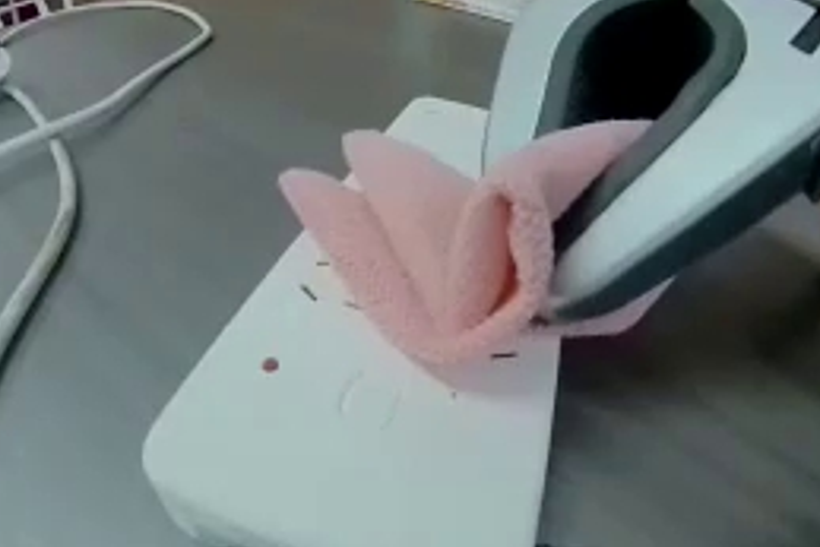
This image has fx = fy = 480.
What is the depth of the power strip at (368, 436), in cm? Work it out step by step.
Real span ~ 8.3 cm
Edges: (198, 365), (540, 509)
Span in the image = sqrt((540 - 198)**2 + (509 - 365)**2) = 371 px
Depth = focal length * real span / span in the image = 480 * 8.3 / 371 = 10.7 cm
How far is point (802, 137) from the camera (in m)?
0.079
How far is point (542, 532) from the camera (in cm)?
11.9
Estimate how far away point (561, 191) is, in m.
0.098
